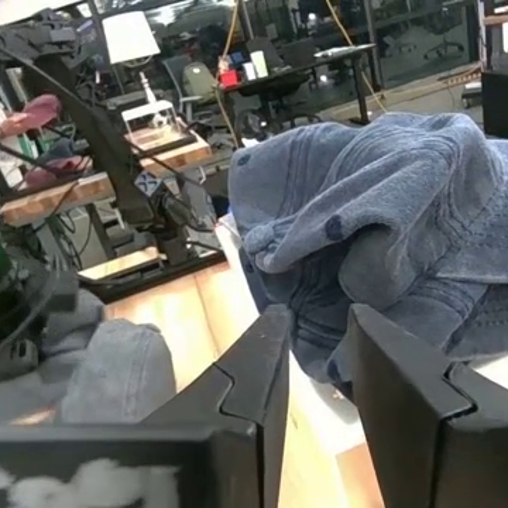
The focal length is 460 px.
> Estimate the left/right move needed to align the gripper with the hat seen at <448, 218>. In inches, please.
right: 2.2in
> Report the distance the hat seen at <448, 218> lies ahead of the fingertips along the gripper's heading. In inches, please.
about 3.3in
